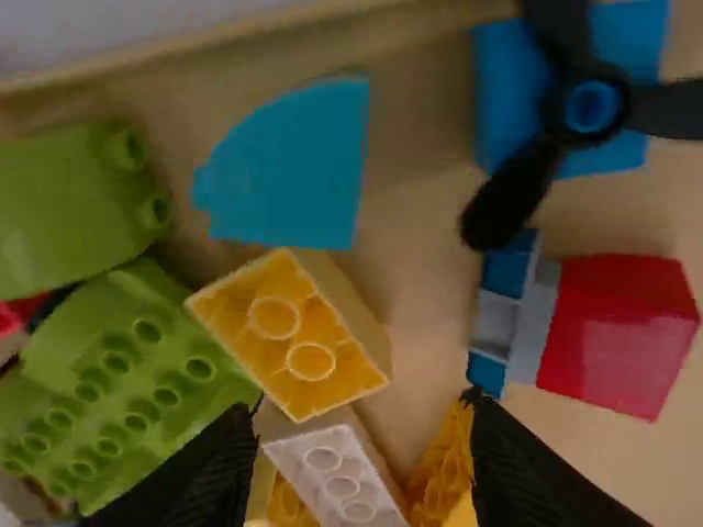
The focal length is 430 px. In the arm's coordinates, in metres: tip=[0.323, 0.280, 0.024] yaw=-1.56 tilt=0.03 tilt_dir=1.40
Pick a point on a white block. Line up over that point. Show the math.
White block: pixel (335, 467)
Spot straight below the gripper: (365, 359)
Error right in the image ~ -0.011 m
Error up in the image ~ -0.056 m
Image right, in the arm's axes = (cos(yaw), sin(yaw)) = (cos(-1.56), sin(-1.56)) = (0.011, -1.000)
Image up, in the arm's axes = (-sin(yaw), cos(yaw)) = (1.000, 0.011)
Move = error right * image right + error up * image up = -0.011 * (0.011, -1.000) + (-0.056) * (1.000, 0.011) = (-0.056, 0.010) m
Target = tip + move = (0.323, 0.280) + (-0.056, 0.010) = (0.267, 0.290) m
Distance to move = sqrt((-0.056)**2 + 0.010**2) = 0.057 m
Already lined up (within 0.02 m)? 0.057 >= 0.02, so no
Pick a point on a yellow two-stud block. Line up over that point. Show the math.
Yellow two-stud block: pixel (310, 343)
Spot straight below the gripper: (365, 359)
Error right in the image ~ -0.015 m
Error up in the image ~ 0.006 m
Image right, in the arm's axes = (cos(yaw), sin(yaw)) = (cos(-1.56), sin(-1.56)) = (0.011, -1.000)
Image up, in the arm's axes = (-sin(yaw), cos(yaw)) = (1.000, 0.011)
Move = error right * image right + error up * image up = -0.015 * (0.011, -1.000) + 0.006 * (1.000, 0.011) = (0.006, 0.015) m
Target = tip + move = (0.323, 0.280) + (0.006, 0.015) = (0.329, 0.295) m
Distance to move = sqrt(0.006**2 + 0.015**2) = 0.016 m
Already lined up (within 0.02 m)? 0.016 < 0.02, so yes
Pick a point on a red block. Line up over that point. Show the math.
Red block: pixel (615, 335)
Spot straight below the gripper: (365, 359)
Error right in the image ~ 0.061 m
Error up in the image ~ 0.011 m
Image right, in the arm's axes = (cos(yaw), sin(yaw)) = (cos(-1.56), sin(-1.56)) = (0.011, -1.000)
Image up, in the arm's axes = (-sin(yaw), cos(yaw)) = (1.000, 0.011)
Move = error right * image right + error up * image up = 0.061 * (0.011, -1.000) + 0.011 * (1.000, 0.011) = (0.012, -0.061) m
Target = tip + move = (0.323, 0.280) + (0.012, -0.061) = (0.335, 0.219) m
Distance to move = sqrt(0.012**2 + (-0.061)**2) = 0.062 m
Already lined up (within 0.02 m)? 0.062 >= 0.02, so no
